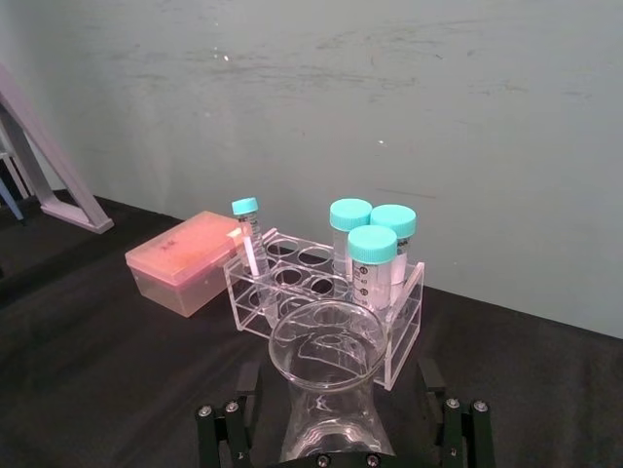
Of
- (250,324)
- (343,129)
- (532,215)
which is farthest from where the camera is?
(343,129)

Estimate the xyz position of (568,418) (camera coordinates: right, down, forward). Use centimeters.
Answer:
(18.4, 13.1, 27.1)

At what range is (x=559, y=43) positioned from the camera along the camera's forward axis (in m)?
0.47

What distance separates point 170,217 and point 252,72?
32.7 centimetres

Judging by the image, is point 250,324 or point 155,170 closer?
point 250,324

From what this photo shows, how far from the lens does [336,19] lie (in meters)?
0.59

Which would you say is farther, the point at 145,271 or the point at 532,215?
the point at 532,215

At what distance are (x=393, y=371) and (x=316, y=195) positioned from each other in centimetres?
51.4

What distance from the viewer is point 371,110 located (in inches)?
24.92

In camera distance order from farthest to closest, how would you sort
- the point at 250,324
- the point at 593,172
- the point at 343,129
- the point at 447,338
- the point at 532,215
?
the point at 343,129 > the point at 532,215 > the point at 593,172 > the point at 250,324 > the point at 447,338

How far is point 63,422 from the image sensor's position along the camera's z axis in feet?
0.98

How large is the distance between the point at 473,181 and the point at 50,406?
59.5 cm

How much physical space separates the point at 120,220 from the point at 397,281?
1.552 feet

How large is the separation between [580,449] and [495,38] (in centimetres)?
47.3

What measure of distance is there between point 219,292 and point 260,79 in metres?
0.47

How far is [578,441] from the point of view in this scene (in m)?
0.26

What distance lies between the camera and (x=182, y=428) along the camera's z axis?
0.945 ft

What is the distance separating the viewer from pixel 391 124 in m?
0.63

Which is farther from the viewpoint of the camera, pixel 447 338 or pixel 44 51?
pixel 44 51

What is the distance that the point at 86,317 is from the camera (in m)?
0.40

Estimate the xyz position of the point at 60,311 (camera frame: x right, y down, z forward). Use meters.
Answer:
(-0.272, 0.084, 0.414)

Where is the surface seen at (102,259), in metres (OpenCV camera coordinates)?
(-0.272, 0.033, 0.498)

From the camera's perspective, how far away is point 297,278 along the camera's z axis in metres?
0.43
